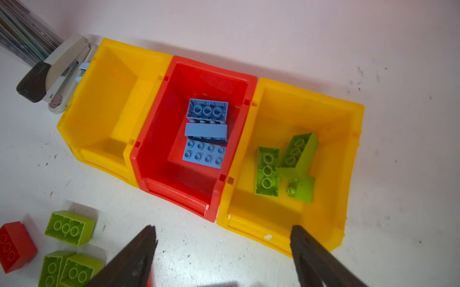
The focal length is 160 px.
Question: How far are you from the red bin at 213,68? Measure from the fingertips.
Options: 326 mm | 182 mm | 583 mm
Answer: 182 mm

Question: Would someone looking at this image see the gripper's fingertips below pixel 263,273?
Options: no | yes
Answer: no

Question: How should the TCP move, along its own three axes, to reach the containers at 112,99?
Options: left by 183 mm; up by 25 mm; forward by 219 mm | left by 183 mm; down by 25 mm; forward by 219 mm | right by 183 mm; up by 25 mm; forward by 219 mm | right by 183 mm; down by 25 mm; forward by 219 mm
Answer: left by 183 mm; up by 25 mm; forward by 219 mm

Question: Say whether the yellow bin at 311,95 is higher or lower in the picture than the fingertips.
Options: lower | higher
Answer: higher

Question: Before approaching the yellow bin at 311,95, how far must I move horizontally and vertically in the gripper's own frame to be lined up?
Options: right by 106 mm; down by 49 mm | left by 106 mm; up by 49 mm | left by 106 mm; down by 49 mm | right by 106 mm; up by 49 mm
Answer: right by 106 mm; up by 49 mm

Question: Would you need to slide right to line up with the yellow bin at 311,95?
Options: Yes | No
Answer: Yes

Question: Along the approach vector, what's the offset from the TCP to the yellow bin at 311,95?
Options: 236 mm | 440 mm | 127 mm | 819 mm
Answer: 127 mm

